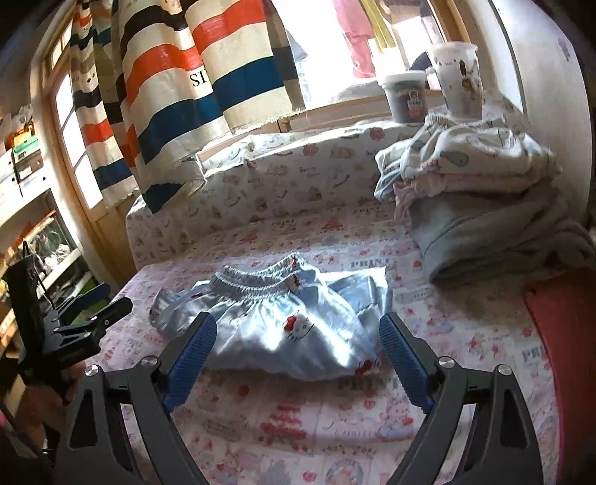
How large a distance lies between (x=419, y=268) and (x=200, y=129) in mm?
449

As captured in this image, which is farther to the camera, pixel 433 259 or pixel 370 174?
pixel 370 174

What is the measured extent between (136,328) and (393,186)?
468 mm

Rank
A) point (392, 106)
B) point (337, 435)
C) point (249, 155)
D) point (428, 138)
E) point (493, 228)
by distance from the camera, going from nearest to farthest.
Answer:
1. point (337, 435)
2. point (493, 228)
3. point (428, 138)
4. point (392, 106)
5. point (249, 155)

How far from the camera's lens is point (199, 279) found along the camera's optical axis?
1.291ft

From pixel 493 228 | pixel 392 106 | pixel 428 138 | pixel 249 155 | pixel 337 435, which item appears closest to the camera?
pixel 337 435

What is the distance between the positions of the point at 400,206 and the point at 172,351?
0.982 feet

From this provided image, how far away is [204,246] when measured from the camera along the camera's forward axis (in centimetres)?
52.0

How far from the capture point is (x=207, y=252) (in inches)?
19.16

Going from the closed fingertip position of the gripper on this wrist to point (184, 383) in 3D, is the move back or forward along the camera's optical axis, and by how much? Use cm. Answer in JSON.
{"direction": "back", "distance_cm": 5.7}

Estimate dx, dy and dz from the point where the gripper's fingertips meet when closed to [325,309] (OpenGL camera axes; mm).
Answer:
(25, -20, -90)

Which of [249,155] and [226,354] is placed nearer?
[226,354]

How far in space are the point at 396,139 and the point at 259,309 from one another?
37.5cm

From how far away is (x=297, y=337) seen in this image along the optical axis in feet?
0.610

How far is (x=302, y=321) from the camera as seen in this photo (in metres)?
0.195

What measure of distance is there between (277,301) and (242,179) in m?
0.332

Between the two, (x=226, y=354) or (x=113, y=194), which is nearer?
(x=226, y=354)

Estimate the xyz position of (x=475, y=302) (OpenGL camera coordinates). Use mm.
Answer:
(187, -53, -184)

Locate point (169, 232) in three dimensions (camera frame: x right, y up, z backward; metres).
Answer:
(-0.388, 0.058, -0.615)

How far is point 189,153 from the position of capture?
0.356 meters

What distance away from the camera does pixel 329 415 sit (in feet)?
0.498

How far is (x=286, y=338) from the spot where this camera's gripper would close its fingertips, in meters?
0.069

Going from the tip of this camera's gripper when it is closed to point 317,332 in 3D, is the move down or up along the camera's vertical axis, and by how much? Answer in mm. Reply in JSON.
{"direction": "down", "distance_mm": 33}

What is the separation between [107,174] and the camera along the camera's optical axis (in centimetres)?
44.3

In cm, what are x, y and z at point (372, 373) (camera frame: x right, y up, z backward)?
(6.0, -9.8, -15.9)

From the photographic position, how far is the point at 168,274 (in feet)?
1.536

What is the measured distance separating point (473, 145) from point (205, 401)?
0.405 m
